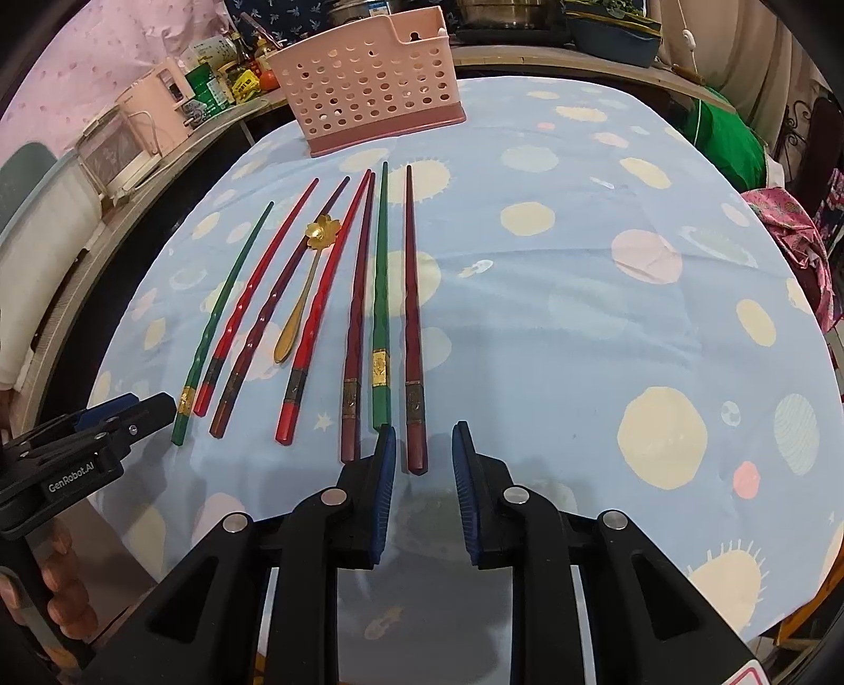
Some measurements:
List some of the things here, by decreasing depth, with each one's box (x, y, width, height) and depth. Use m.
gold spoon: [274, 215, 67, 148]; 0.214 m
bright red chopstick: [193, 178, 126, 238]; 0.173 m
green chopstick: [171, 201, 103, 245]; 0.173 m
dark red chopstick: [209, 176, 141, 262]; 0.169 m
bright red chopstick: [275, 170, 97, 275]; 0.151 m
green chopstick: [372, 161, 19, 269]; 0.148 m
dark red chopstick: [340, 173, 35, 290]; 0.140 m
dark red chopstick: [405, 165, 23, 310]; 0.131 m

